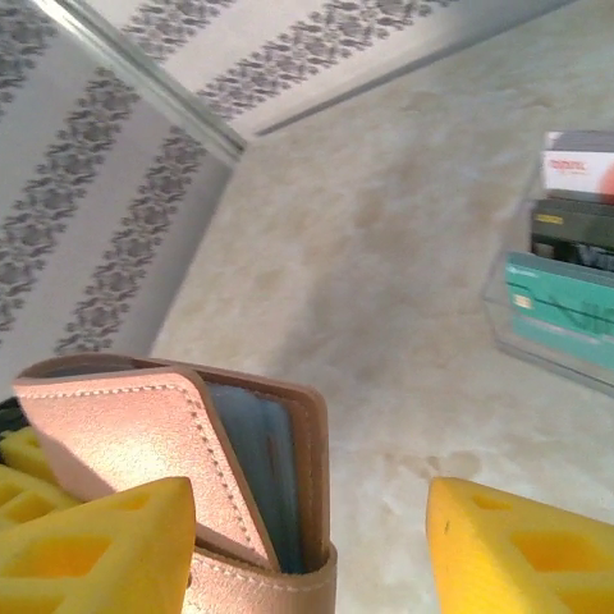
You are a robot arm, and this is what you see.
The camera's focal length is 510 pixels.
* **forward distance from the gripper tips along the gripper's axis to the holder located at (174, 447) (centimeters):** 1.6
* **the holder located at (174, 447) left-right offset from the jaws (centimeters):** 2.9 to the left
